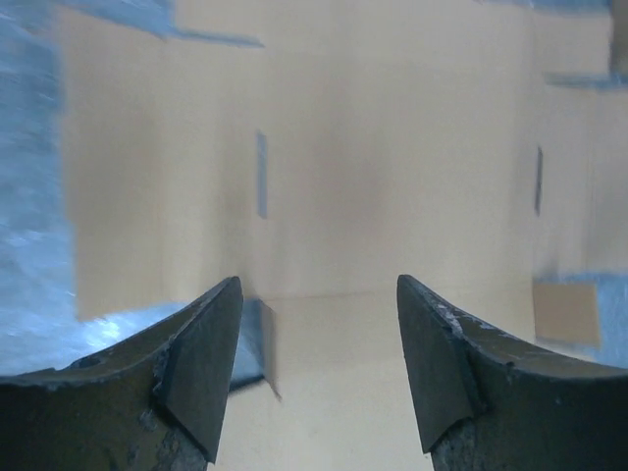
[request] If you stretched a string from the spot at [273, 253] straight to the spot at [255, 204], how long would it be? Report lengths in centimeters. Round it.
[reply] 4 cm
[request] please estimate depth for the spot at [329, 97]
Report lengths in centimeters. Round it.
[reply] 29 cm
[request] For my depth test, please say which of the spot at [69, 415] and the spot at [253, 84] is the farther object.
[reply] the spot at [253, 84]
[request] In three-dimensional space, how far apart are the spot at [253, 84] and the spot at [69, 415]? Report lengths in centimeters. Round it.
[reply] 25 cm
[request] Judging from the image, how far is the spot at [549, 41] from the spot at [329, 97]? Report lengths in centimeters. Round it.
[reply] 22 cm
